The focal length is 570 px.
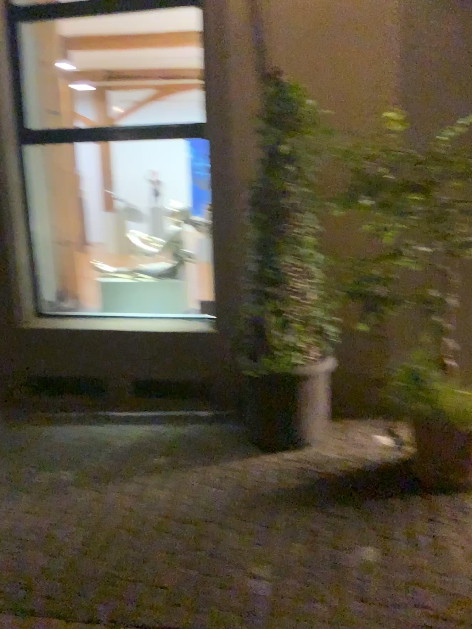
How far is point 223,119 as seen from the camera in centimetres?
357

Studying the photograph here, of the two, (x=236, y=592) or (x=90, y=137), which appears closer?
(x=236, y=592)

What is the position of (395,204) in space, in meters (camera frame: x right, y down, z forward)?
(0.74, -0.51, 2.61)

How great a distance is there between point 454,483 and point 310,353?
100 cm

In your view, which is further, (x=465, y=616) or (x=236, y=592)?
(x=236, y=592)

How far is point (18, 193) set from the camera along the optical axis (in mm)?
4113

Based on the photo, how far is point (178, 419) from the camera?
3912 mm

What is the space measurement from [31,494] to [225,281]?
5.60 ft

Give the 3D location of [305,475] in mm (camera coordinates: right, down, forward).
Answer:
(376, 869, 3079)

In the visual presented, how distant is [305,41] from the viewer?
11.4ft

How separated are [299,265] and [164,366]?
4.74ft

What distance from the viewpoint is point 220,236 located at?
3.68m

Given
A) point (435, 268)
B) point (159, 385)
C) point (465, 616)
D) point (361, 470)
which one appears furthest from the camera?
point (159, 385)

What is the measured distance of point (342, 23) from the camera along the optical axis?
11.2 ft

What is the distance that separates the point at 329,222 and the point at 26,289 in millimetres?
2276

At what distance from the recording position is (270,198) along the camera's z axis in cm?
342

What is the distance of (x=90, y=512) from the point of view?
2904 mm

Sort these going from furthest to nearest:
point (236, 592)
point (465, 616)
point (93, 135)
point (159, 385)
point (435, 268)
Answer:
point (159, 385) → point (93, 135) → point (435, 268) → point (236, 592) → point (465, 616)

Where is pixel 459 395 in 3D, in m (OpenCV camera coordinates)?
(1.10, 0.40, 2.80)

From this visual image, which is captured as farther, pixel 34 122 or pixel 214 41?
pixel 34 122

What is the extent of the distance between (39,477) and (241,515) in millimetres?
1245

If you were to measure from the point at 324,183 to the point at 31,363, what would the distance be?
2.59m

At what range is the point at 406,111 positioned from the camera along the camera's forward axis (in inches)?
133
